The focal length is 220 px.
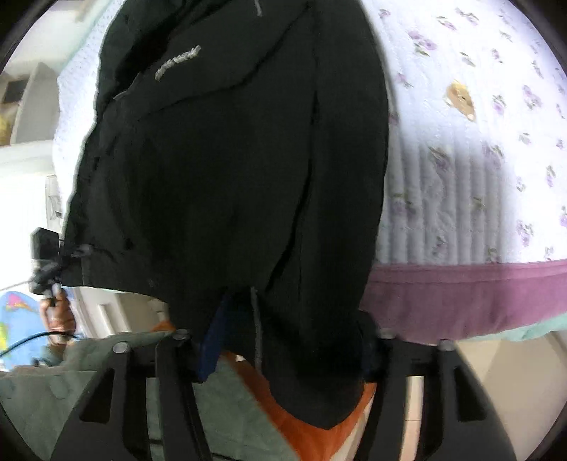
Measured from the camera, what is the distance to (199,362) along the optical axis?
0.068 metres

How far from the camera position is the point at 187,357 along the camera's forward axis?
69mm
